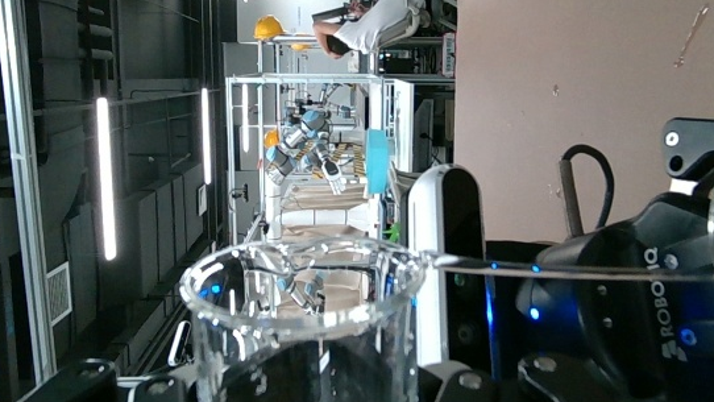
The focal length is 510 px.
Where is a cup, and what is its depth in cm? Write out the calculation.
Location: (304, 340)
Opposite edges: (194, 347), (414, 347)
Size in the image = 414 - 194 = 220 px
True size: about 4.4 cm
Distance = focal length * true size / size in the image = 510 * 4.4 / 220 = 10.2 cm
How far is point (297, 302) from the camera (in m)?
0.136
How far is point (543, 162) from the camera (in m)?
0.782
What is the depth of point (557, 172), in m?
0.731
